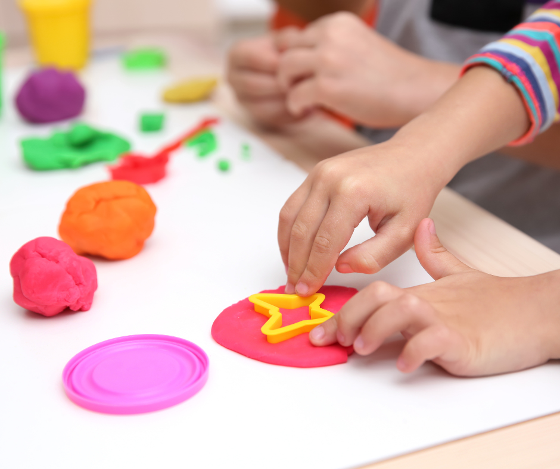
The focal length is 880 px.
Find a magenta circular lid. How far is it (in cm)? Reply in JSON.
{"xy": [136, 374], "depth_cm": 37.8}
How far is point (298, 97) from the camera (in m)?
0.621
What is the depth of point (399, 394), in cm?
37.2
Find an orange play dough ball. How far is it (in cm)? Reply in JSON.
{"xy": [108, 220], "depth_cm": 46.2}
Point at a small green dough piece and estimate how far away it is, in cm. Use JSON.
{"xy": [71, 153], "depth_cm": 61.2}
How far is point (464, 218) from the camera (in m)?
0.527
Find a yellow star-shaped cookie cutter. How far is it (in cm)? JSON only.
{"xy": [288, 303], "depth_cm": 42.6}
